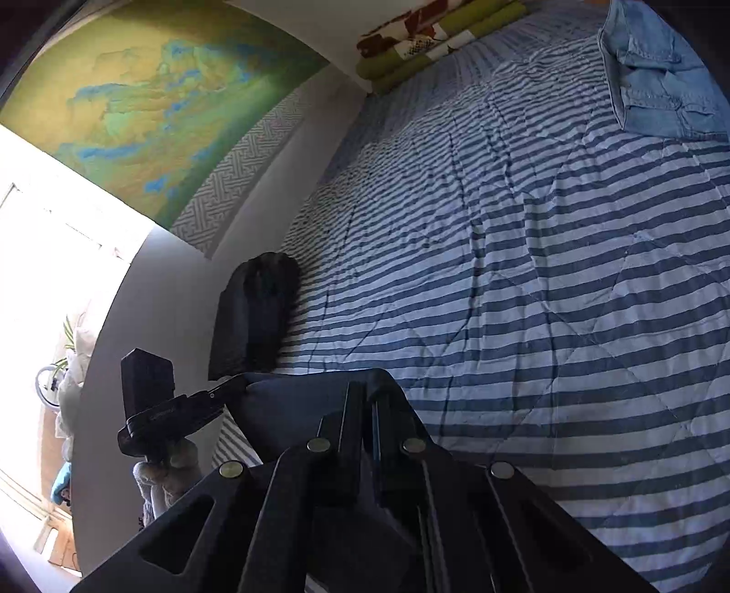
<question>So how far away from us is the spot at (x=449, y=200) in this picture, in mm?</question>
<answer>349</answer>
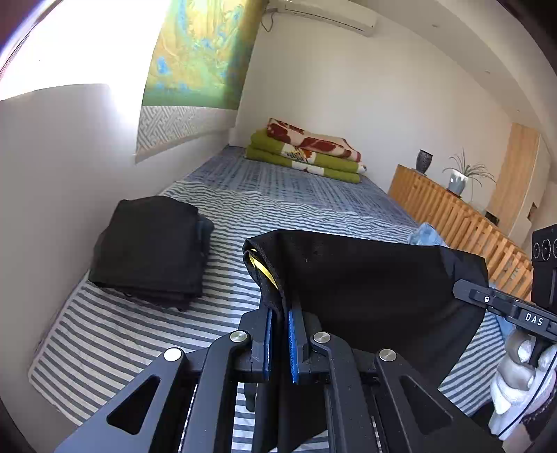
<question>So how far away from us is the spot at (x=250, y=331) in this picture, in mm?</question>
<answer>84</answer>
